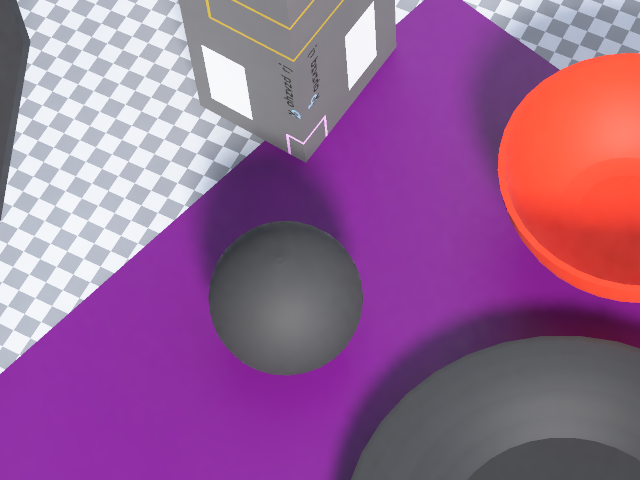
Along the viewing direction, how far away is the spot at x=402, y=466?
Roughly 73.0 centimetres.
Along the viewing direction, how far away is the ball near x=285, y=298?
Roughly 71.8 centimetres.
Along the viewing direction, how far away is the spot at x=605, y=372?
Roughly 74.4 centimetres.
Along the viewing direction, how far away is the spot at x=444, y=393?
Roughly 74.2 centimetres.
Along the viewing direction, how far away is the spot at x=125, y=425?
Roughly 76.2 centimetres.
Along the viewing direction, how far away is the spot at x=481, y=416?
Roughly 74.3 centimetres.
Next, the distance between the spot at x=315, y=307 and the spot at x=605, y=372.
Roughly 13.0 centimetres.
